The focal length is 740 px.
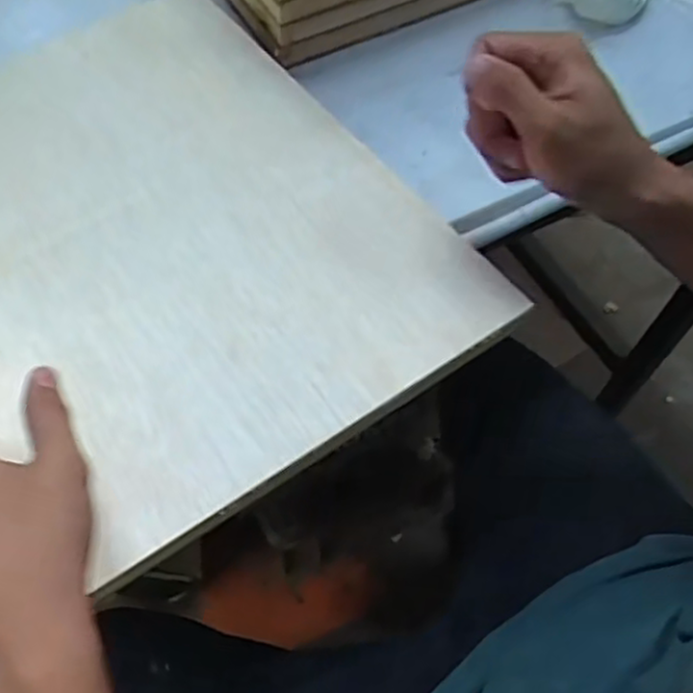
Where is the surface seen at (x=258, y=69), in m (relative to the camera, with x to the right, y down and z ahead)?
(-0.066, -0.204, 0.559)

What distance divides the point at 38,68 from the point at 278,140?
0.673ft

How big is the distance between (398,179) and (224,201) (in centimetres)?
11.9

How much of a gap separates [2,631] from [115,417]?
6.35 inches

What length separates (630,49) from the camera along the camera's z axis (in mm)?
617

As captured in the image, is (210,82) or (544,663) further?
(210,82)

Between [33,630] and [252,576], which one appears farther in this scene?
[252,576]

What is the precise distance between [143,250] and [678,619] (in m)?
0.40

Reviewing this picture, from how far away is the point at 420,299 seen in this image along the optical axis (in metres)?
0.45

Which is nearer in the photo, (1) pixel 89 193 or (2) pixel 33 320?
(2) pixel 33 320

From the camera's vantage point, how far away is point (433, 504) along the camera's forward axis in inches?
45.77

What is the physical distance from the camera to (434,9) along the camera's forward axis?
0.63 metres

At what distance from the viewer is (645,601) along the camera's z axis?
1.590 ft

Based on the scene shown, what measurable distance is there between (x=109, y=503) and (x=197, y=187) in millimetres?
224

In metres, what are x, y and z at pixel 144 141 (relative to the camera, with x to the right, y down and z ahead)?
(-0.137, -0.138, 0.506)

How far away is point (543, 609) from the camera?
1.681 feet

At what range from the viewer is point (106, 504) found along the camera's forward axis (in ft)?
1.21

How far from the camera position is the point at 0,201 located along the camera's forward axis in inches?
18.68

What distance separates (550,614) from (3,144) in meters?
0.49

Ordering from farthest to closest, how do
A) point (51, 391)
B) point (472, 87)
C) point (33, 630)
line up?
point (472, 87) → point (51, 391) → point (33, 630)

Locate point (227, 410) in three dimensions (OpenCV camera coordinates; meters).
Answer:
(-0.065, 0.035, 0.404)

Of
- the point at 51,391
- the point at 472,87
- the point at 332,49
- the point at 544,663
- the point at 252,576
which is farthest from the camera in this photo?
the point at 252,576

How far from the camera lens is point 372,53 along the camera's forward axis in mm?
608
